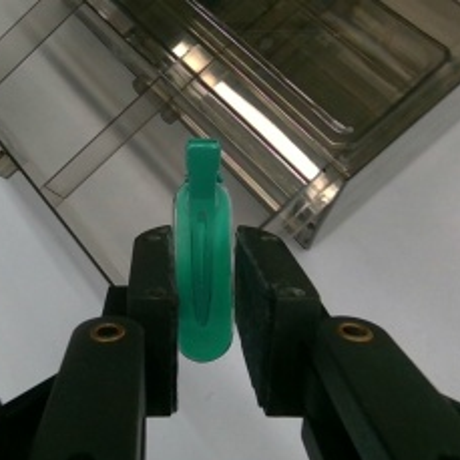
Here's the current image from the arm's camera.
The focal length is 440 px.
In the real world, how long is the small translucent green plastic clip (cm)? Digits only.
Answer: 4.9
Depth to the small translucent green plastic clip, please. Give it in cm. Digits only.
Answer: 9.6
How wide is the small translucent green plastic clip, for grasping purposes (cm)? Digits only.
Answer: 1.2
